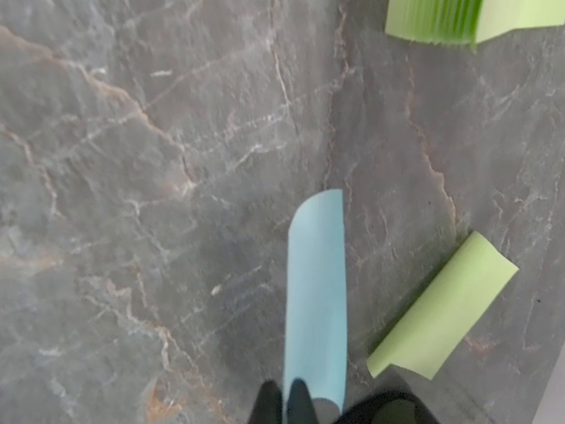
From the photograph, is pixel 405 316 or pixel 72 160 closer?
pixel 72 160

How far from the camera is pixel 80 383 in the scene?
0.13 metres

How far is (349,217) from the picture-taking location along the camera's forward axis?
0.15m

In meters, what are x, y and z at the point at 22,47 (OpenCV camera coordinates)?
(-0.055, -0.032, 0.083)

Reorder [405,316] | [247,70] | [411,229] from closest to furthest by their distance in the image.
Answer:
[247,70], [411,229], [405,316]

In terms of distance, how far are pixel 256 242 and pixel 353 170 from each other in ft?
0.14

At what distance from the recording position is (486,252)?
199 mm

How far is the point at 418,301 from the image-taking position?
19.7 centimetres

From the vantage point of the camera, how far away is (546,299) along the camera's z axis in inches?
11.16

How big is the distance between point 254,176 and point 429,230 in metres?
0.10

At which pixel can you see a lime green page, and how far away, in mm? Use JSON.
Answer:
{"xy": [443, 307], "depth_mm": 199}

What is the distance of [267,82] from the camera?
0.372 feet

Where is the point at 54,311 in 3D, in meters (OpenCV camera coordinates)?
(-0.062, 0.025, 0.115)

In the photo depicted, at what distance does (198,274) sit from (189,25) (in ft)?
0.23

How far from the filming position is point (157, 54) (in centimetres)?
9.6

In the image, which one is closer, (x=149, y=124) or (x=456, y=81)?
(x=149, y=124)

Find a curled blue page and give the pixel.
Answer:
(316,292)

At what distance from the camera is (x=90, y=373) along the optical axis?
130 millimetres

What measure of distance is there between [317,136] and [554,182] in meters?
0.16
